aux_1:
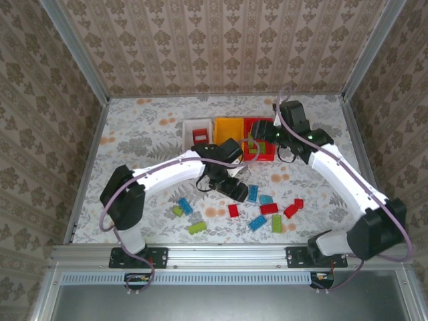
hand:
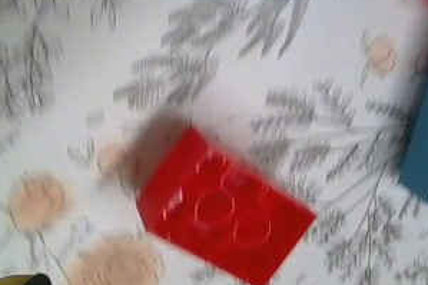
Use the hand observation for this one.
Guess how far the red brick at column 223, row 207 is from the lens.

7 inches.

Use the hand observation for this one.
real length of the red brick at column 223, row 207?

2 inches.

